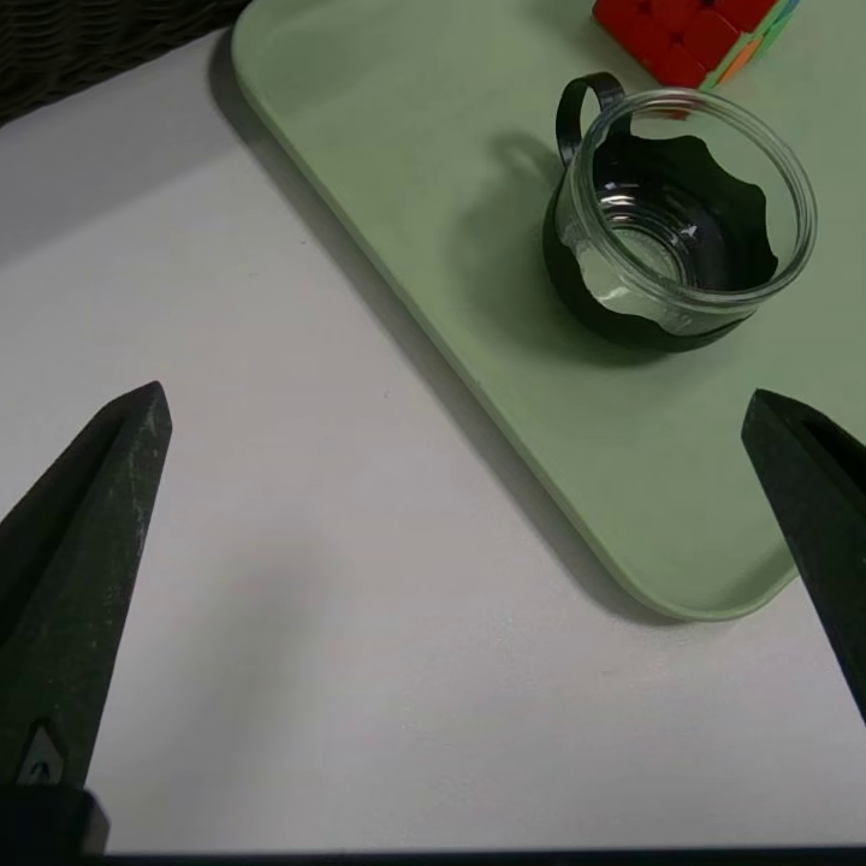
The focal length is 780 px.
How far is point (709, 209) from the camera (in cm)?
25.8
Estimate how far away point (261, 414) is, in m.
0.240
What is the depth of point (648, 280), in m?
0.217
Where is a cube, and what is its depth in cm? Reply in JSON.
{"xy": [692, 37], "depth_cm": 28.5}
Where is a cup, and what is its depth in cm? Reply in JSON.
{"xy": [681, 218], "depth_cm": 26.4}
